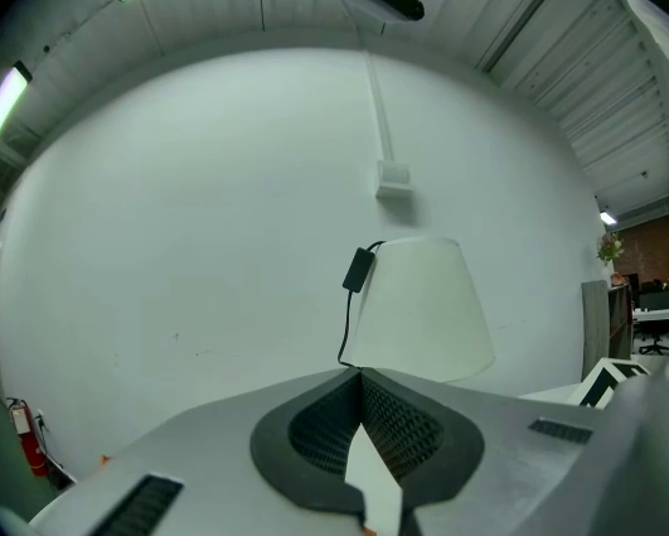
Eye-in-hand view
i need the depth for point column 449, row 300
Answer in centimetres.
19.3 centimetres

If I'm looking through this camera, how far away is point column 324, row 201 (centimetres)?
43.4 centimetres

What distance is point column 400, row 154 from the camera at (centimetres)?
47.6 centimetres

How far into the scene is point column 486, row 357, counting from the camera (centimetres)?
16.6 centimetres

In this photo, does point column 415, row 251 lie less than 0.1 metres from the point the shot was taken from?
No

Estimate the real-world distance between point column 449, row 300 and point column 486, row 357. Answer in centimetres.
8.5 centimetres

